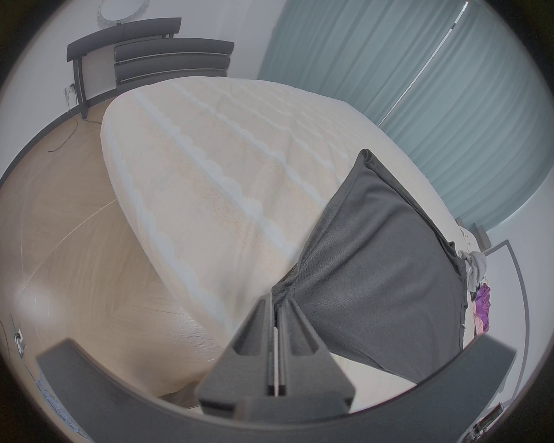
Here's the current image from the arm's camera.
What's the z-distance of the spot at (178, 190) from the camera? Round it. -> roughly 0.12 meters
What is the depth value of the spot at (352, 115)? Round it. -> roughly 0.63 meters
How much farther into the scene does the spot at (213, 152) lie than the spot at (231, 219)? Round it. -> roughly 0.03 meters
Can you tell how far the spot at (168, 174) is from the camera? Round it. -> roughly 0.12 meters
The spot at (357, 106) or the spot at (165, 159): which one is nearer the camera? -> the spot at (165, 159)
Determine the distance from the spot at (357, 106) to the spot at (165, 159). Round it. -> roughly 1.72 meters
